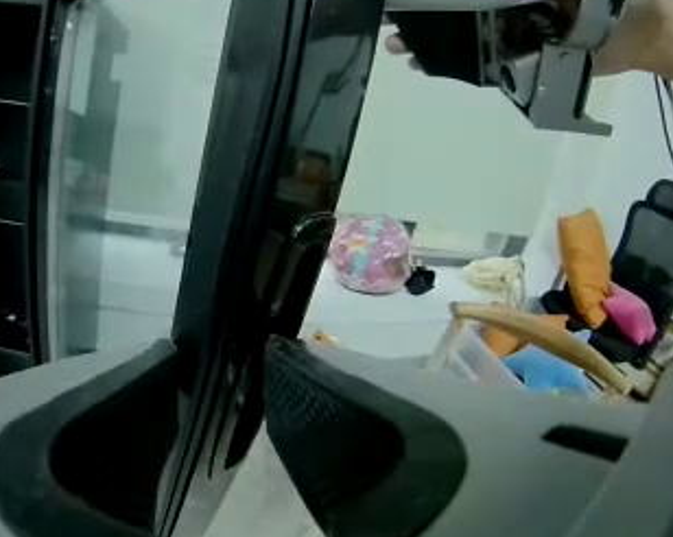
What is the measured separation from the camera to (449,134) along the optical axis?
1.314 meters

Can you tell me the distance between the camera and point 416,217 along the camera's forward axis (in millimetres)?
1449

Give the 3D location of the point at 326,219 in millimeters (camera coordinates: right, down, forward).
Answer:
(-3, -16, 111)

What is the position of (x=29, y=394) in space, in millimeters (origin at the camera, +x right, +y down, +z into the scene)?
(-68, 36, 58)

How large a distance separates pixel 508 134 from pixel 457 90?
393mm

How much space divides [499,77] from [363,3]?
0.482 feet

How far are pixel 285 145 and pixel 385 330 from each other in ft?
4.020

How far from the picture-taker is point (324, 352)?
11.3cm

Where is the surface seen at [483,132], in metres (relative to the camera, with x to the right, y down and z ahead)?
(0.665, -0.544, 1.396)

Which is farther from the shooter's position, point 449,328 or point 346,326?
point 346,326

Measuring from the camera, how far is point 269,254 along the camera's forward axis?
0.102 meters

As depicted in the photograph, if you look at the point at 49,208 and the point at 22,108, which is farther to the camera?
the point at 22,108

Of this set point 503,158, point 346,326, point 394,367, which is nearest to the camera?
point 394,367

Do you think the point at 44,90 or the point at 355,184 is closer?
the point at 44,90

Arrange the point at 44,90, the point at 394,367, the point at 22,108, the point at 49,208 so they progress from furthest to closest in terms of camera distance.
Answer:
the point at 22,108 → the point at 49,208 → the point at 44,90 → the point at 394,367

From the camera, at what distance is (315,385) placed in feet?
0.318

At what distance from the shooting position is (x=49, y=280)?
1.102 feet

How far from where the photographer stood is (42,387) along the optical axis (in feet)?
0.202

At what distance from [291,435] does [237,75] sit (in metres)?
0.116

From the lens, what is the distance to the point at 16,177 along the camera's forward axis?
49.8 cm

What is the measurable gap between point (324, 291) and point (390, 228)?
31.3cm

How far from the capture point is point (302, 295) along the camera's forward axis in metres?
0.118
